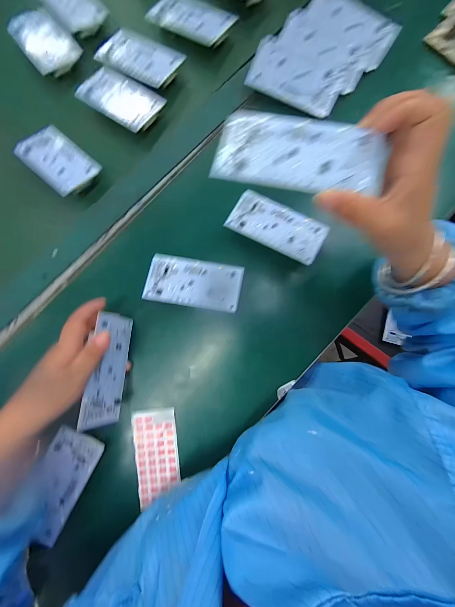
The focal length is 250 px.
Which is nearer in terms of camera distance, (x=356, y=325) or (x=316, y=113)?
(x=316, y=113)

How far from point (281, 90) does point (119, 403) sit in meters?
0.449

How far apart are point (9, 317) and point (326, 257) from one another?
1.429ft

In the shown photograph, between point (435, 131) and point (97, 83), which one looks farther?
point (97, 83)

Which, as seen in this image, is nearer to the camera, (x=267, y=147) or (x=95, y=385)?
(x=267, y=147)

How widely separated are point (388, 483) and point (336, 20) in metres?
0.519

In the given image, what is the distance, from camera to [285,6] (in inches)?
14.19

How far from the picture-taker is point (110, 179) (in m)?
0.349

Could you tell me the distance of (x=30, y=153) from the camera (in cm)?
33.6

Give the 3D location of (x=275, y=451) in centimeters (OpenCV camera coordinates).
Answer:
(3.8, 11.6, 19.6)

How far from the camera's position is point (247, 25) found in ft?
1.187

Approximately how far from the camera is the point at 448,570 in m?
0.118

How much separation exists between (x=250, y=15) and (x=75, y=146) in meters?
0.314

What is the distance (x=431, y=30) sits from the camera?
0.338 m

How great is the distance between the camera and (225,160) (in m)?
0.194

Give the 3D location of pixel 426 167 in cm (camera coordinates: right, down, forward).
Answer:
(13.2, -9.0, 16.6)

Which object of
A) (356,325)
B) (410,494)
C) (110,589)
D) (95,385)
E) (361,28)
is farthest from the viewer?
(356,325)

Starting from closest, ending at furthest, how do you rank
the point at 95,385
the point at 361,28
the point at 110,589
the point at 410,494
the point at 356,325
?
the point at 410,494 < the point at 110,589 < the point at 95,385 < the point at 361,28 < the point at 356,325

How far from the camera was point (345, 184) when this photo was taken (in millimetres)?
180

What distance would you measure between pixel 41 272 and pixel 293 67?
0.430 meters

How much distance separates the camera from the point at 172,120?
35.1 centimetres

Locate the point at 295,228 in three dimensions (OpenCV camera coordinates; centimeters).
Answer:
(8.4, -9.2, 30.8)

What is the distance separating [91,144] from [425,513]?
49.7 cm
